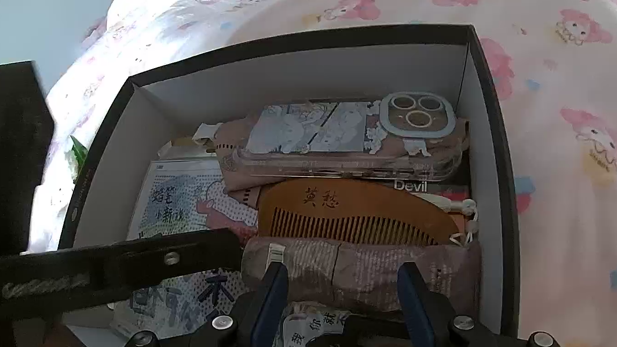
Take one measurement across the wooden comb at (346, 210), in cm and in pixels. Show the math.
Actual size ~ 11.7 cm
Opposite edges: (259, 204), (452, 219)
Apparent size = sqrt((452 - 259)**2 + (219 - 204)**2) = 194 px
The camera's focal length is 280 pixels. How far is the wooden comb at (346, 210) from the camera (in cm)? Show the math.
Depth = focal length * actual size / apparent size = 280 * 11.7 / 194 = 16.9 cm
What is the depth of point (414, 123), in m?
0.174
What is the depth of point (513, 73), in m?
0.223
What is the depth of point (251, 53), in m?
0.172
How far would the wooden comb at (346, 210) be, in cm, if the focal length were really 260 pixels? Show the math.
Depth = focal length * actual size / apparent size = 260 * 11.7 / 194 = 15.7 cm
